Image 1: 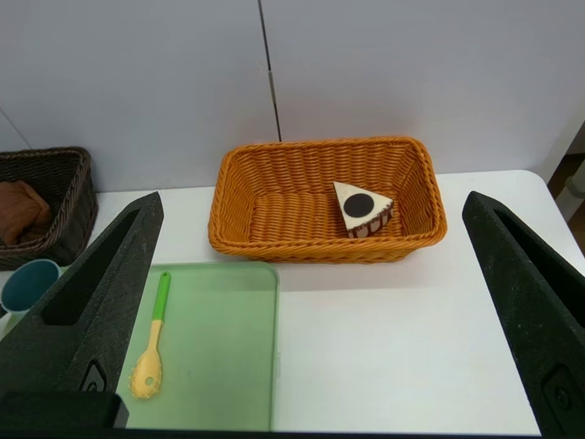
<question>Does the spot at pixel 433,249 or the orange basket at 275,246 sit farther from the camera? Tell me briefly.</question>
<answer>Probably the spot at pixel 433,249.</answer>
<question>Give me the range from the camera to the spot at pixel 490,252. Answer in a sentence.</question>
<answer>The depth is 10.6 cm.</answer>
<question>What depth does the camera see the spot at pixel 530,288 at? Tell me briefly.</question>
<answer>8.6 cm or so.</answer>
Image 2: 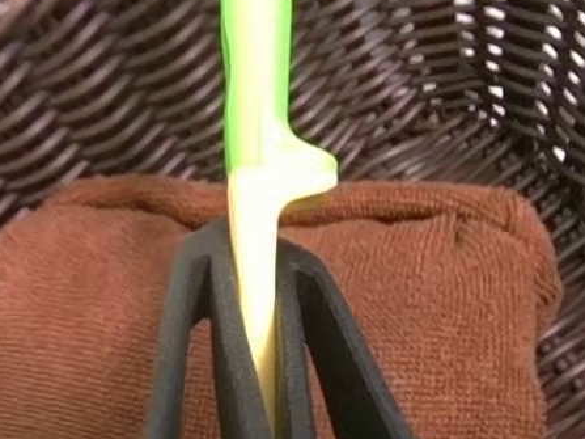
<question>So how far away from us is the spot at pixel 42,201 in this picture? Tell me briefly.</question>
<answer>21.6 cm or so.</answer>
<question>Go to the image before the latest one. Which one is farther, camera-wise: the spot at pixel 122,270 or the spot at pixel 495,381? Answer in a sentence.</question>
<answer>The spot at pixel 495,381, it's more distant.</answer>
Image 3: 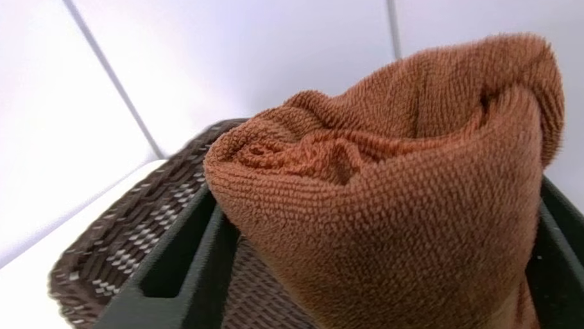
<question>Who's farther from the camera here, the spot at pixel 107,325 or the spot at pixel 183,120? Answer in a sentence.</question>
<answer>It's the spot at pixel 183,120.</answer>
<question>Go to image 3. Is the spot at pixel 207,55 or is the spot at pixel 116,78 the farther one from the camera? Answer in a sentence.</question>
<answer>The spot at pixel 116,78 is farther.</answer>
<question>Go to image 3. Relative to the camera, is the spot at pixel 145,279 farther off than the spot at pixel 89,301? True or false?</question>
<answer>false</answer>
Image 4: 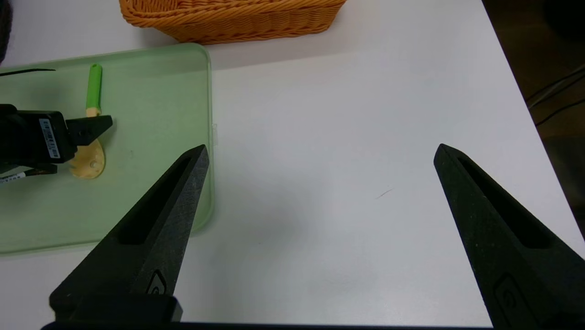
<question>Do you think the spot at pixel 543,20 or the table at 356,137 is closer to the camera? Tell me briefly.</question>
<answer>Should be the table at 356,137.</answer>
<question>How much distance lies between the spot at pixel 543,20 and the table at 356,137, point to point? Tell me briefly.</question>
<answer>156.8 cm</answer>
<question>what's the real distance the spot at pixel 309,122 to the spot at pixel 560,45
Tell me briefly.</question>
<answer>Somewhere around 155.1 cm.</answer>
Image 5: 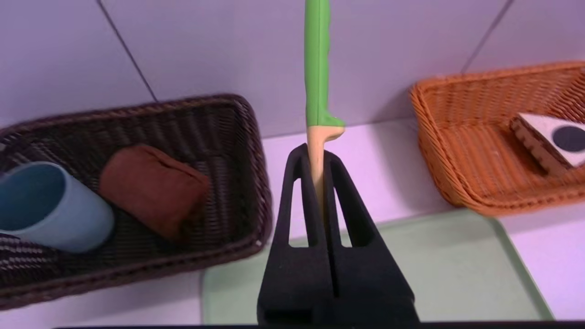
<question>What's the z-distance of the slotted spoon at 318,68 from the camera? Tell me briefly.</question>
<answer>12.3 cm or so.</answer>
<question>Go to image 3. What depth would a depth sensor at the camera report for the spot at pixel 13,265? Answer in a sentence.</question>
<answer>That's 48.4 cm.</answer>
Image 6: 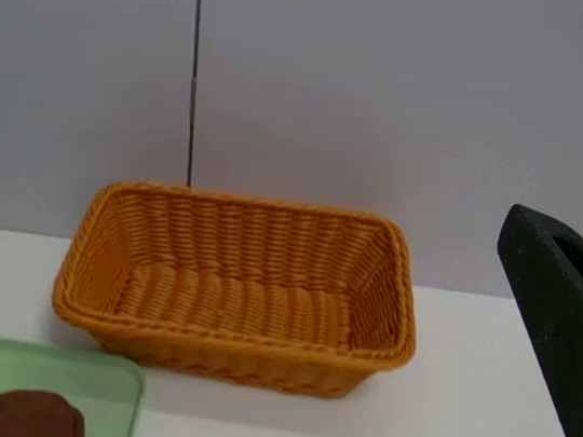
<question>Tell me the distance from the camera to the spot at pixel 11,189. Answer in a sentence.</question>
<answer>I'd say 70.0 cm.</answer>
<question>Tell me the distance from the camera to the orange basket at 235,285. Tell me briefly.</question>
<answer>Around 69.4 cm.</answer>
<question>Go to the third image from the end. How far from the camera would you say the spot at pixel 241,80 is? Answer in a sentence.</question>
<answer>That's 41.0 cm.</answer>
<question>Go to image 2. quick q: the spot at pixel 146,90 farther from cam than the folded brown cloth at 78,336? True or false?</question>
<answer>true</answer>
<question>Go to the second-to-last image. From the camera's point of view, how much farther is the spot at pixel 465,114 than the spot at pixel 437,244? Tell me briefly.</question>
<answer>7.2 cm, approximately.</answer>
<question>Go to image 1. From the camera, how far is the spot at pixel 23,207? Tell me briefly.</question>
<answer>Roughly 58.3 cm from the viewpoint.</answer>
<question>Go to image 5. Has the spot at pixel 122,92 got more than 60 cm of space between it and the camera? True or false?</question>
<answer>false</answer>
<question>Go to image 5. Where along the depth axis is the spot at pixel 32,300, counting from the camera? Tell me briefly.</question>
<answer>Estimated at 25.6 cm.</answer>
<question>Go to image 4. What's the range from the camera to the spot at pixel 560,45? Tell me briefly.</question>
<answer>130.1 cm, roughly.</answer>
